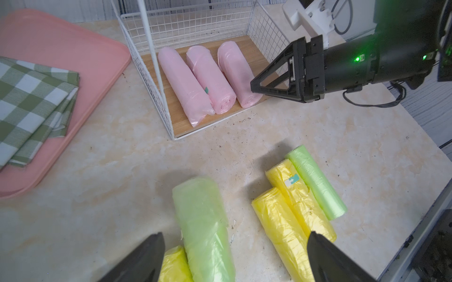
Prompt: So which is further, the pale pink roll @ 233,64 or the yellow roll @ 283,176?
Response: the pale pink roll

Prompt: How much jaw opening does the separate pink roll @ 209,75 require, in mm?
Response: roughly 44 millimetres

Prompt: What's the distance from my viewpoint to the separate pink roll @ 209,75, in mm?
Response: roughly 286 millimetres

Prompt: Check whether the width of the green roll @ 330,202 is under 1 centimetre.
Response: no

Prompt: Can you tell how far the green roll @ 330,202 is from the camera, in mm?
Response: roughly 262 millimetres

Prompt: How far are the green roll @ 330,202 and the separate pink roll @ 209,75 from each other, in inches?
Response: roughly 11.4 inches

